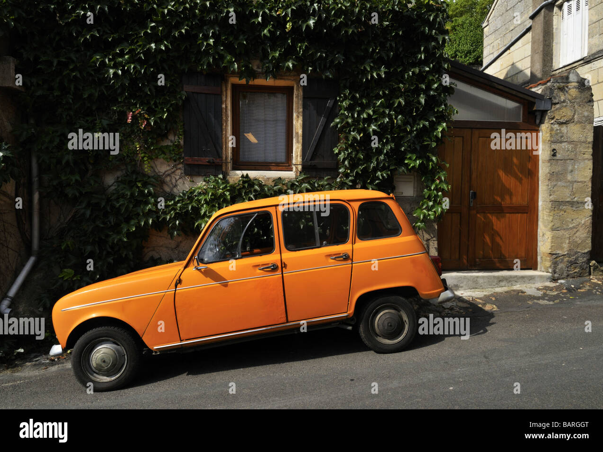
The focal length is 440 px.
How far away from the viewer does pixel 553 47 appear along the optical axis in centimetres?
1135

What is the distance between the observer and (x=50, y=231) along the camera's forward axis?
6750mm

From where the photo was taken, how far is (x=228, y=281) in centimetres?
443

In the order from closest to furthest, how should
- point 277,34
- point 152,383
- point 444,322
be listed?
point 152,383 → point 444,322 → point 277,34

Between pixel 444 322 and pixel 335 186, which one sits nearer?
pixel 444 322

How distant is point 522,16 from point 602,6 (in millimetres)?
3526

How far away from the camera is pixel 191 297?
4401mm

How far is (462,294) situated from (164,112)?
5460 millimetres

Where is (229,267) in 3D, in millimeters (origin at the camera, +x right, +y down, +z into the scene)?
(-724, 419, 4461)

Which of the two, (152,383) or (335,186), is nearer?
(152,383)

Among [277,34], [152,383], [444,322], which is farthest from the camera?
[277,34]

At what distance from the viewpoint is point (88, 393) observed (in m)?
4.33

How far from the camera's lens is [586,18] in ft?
34.3

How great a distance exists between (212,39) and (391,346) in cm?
504

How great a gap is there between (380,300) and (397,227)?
32.5 inches

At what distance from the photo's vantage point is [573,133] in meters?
7.49

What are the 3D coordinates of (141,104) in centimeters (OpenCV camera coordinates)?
(-243, -184, 673)

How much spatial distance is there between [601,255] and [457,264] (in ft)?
8.73

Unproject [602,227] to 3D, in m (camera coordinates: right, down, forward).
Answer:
(5.37, 0.03, 7.88)

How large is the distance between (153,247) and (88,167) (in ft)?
5.06

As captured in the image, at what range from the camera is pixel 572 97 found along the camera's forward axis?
745cm

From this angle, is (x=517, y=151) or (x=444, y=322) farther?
(x=517, y=151)

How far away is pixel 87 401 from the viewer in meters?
4.13
